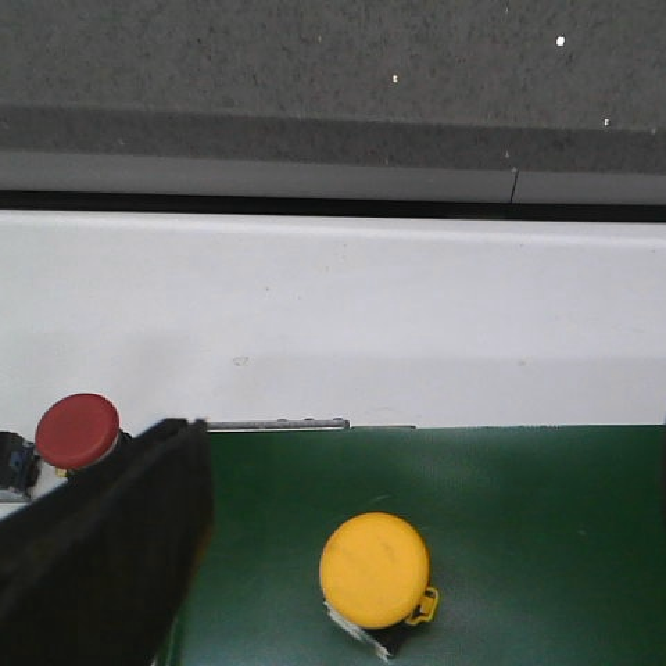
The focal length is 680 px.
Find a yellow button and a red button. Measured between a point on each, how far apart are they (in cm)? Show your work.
Yellow button: pixel (375, 558), depth ≈ 27.4 cm
Red button: pixel (77, 433), depth ≈ 32.4 cm
Offset across the image ≈ 15.1 cm
Depth offset = 32.4 - 27.4 = 5.0 cm
Straight-line distance = √(offset across the image² + depth offset²) = √(15.1² + 5.0²) = 15.9 cm
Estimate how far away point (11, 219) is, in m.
0.48
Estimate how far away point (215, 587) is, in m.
0.30
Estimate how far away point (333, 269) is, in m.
0.47
